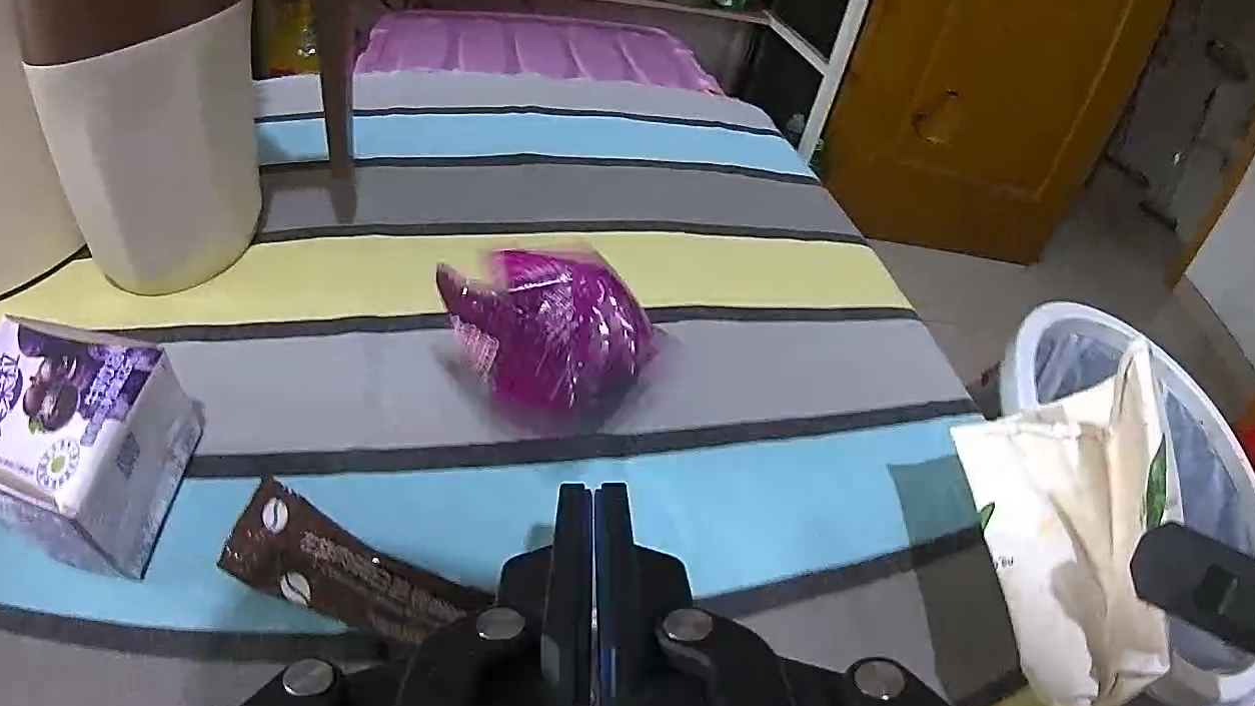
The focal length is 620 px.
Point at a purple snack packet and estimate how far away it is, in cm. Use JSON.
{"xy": [556, 332], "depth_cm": 15.3}
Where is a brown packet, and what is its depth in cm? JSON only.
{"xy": [284, 550], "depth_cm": 12.2}
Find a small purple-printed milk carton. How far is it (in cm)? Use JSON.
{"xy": [95, 428], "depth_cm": 10.5}
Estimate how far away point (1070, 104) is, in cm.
103.3
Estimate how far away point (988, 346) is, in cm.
111.9
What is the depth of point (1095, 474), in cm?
12.2
